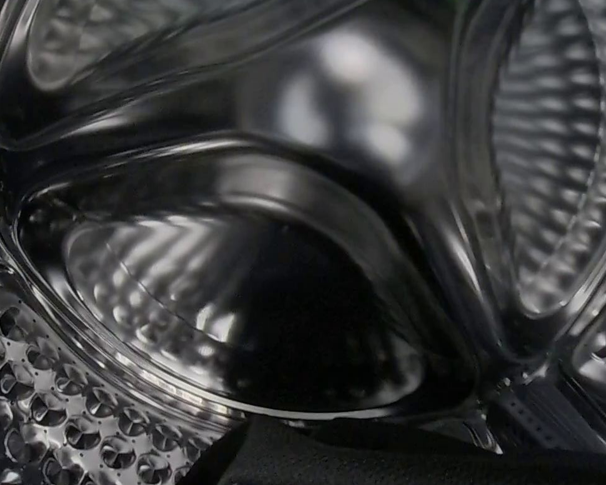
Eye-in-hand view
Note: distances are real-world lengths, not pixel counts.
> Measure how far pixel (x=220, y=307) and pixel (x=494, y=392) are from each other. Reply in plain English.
About 223 millimetres apart.
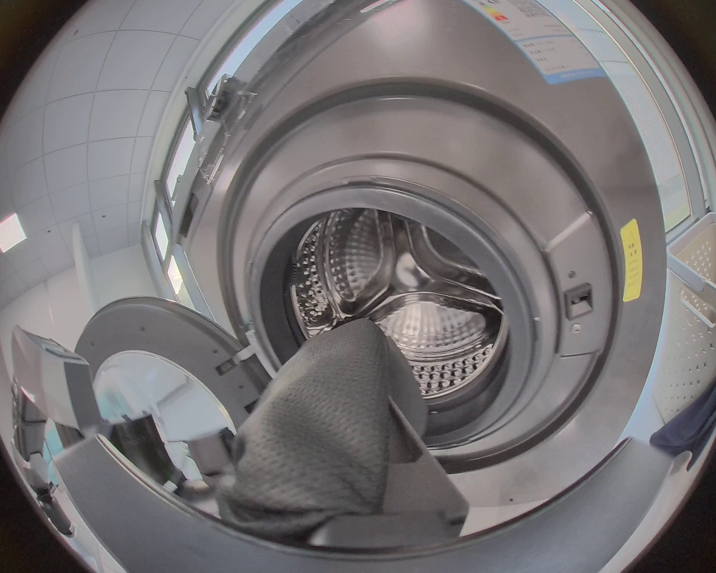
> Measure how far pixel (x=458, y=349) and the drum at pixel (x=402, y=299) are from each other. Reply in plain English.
About 185 millimetres apart.
